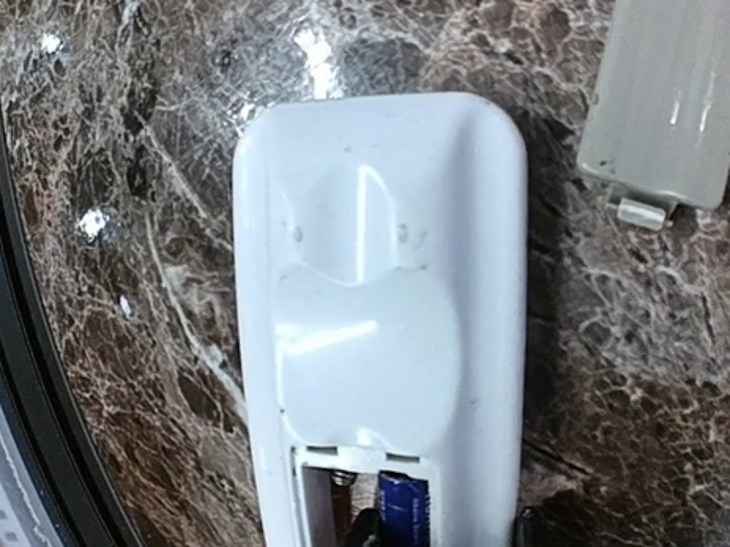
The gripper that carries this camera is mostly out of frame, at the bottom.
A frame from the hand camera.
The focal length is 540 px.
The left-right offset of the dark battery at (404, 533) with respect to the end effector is 8 millimetres to the left.
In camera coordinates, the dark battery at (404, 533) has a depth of 85 millimetres.
